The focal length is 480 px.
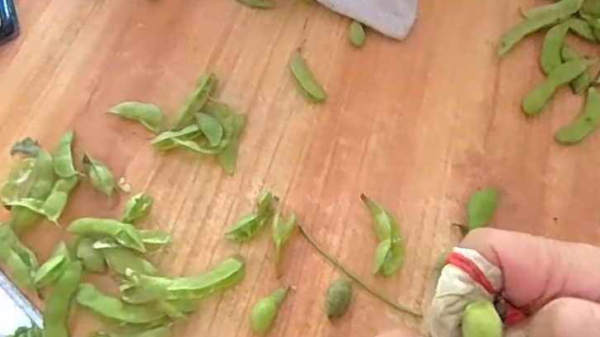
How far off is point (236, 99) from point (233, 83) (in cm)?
1.4

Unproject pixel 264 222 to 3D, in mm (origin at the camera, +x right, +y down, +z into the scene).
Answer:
(-20, 31, 280)

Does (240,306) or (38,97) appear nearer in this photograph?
(240,306)

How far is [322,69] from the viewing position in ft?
1.065

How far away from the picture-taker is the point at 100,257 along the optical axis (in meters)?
0.279

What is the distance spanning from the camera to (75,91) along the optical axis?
33.8 centimetres

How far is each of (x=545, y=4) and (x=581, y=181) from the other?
0.130 m

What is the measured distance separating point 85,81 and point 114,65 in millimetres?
22

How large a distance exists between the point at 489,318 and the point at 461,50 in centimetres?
21.7

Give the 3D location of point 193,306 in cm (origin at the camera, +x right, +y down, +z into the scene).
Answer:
(-5.8, 7.5, 26.6)

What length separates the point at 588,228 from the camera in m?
0.263

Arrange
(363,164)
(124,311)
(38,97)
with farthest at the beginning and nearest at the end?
(38,97), (363,164), (124,311)

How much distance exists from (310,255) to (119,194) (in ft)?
0.405

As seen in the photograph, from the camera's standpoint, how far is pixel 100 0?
14.62 inches

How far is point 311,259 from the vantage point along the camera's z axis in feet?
0.893

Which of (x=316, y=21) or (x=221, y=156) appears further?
(x=316, y=21)

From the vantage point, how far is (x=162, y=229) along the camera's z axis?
0.287 meters

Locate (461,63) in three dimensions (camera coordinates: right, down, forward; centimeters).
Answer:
(10.8, -7.0, 31.7)

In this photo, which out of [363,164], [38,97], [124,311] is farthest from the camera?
[38,97]

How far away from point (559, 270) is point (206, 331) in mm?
179

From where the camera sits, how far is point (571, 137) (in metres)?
0.283

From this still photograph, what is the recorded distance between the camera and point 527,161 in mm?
284
